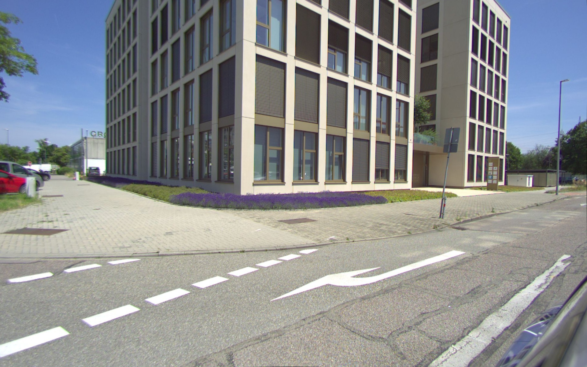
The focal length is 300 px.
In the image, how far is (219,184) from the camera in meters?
17.2

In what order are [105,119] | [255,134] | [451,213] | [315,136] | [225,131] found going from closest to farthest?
[451,213] < [255,134] < [225,131] < [315,136] < [105,119]

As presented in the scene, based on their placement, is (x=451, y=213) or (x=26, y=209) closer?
(x=26, y=209)

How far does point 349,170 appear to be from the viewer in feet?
68.0

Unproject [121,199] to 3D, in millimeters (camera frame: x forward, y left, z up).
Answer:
(14758, 8175, -905)

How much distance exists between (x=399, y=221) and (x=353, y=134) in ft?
36.1

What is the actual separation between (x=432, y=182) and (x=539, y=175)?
85.9 ft

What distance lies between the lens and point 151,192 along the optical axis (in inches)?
611

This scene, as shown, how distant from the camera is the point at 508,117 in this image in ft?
140

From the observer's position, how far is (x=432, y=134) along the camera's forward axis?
3464 cm

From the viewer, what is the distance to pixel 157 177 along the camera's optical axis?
85.3ft

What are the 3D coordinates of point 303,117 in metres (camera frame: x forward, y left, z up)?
(18.10, -0.83, 3.61)

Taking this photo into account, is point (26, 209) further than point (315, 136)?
No

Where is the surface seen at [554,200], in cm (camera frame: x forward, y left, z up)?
(2157, -1886, -142)

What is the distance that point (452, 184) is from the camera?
114 ft

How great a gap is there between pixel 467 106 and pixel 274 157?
27123 millimetres

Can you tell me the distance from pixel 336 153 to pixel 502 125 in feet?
112

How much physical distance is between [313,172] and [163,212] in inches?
412

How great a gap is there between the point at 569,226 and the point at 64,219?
15.9 metres

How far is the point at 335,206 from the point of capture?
13.8 meters

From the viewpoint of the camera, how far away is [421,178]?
3550 cm

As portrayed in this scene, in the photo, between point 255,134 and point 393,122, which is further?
point 393,122

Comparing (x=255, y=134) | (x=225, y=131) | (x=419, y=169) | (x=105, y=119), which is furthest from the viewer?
(x=105, y=119)
